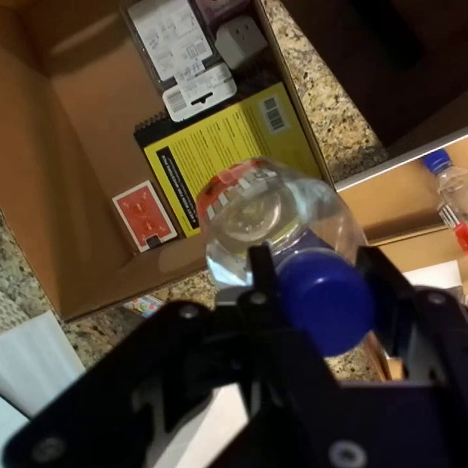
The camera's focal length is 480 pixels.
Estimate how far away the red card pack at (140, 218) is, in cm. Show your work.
Real span ≈ 6.3 cm
Edges: (126, 226), (162, 208)
Apparent span = √((162 - 126)² + (226 - 208)²) = 40 px
Depth = focal length × real span / apparent span = 480 × 6.3 / 40 = 75.6 cm
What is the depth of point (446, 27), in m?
1.336
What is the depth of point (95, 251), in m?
0.625
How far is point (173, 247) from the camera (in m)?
0.594
